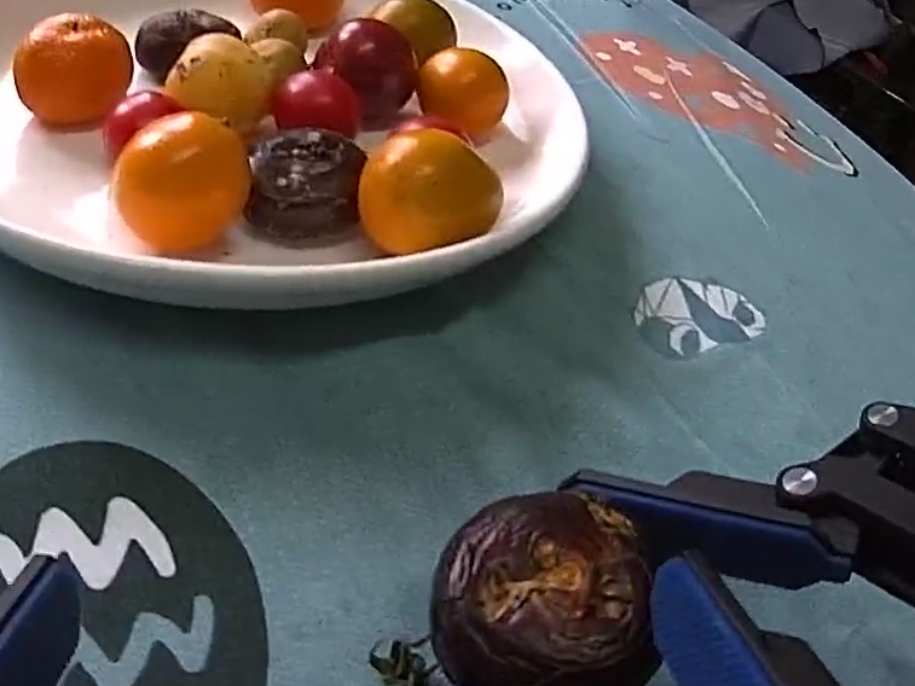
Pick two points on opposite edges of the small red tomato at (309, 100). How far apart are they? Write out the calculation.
Real span: about 3.0 cm
Endpoints: (270, 97), (361, 106)
Span in pixels = sqrt((361 - 270)^2 + (106 - 97)^2) = 91 px
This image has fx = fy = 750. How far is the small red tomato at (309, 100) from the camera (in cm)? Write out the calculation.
Depth = focal length * real span / span in pixels = 750 * 3.0 / 91 = 24.7 cm
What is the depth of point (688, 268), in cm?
24.6
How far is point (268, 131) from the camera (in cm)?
24.3
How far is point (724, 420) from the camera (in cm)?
20.6
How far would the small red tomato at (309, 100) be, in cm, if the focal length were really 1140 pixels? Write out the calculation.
Depth = focal length * real span / span in pixels = 1140 * 3.0 / 91 = 37.6 cm
